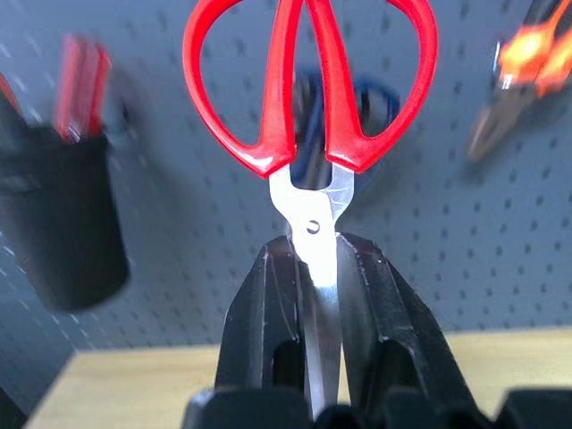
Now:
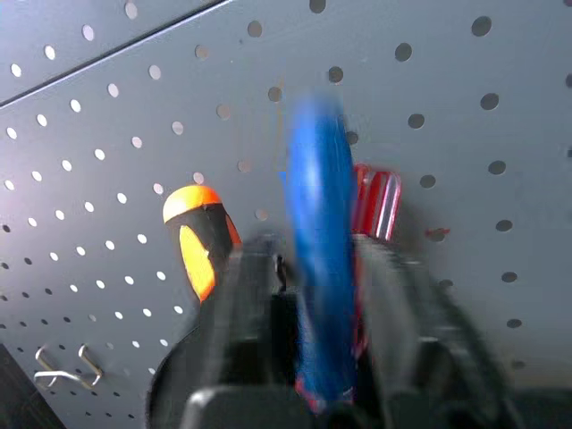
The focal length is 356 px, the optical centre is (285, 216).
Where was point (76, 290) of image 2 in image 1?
out of view
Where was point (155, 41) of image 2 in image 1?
out of view
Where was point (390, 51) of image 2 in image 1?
out of view
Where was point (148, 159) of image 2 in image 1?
out of view
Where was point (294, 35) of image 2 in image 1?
out of view
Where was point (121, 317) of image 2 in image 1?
out of view
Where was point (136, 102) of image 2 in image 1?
out of view
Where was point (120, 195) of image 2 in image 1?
out of view
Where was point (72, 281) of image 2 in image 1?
out of view
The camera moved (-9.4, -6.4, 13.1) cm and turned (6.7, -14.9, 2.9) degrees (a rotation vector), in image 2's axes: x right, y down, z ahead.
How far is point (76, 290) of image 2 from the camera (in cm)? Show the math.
Match in image 1: out of view, so can't triangulate
Depth ~ 23.3 cm
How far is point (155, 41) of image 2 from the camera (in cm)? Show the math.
Match in image 1: out of view, so can't triangulate
Depth ~ 14.8 cm
